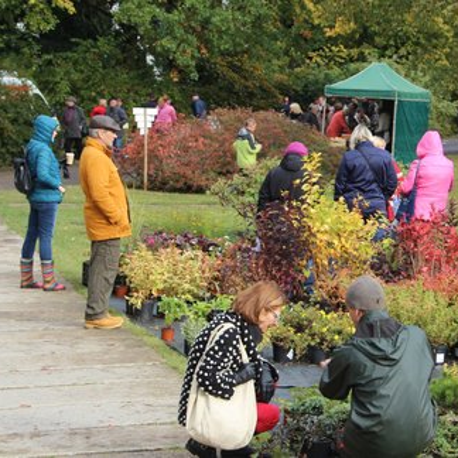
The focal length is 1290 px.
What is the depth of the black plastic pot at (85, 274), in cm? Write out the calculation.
Endpoints: (85, 260), (84, 286)
Real span ≈ 27.9 cm
Span in pixels = sqrt((85 - 84)^2 + (286 - 260)^2) = 26 px
Distance from the camera = focal length * real span / span in pixels = 1290 * 27.9 / 26 = 1384.3 cm
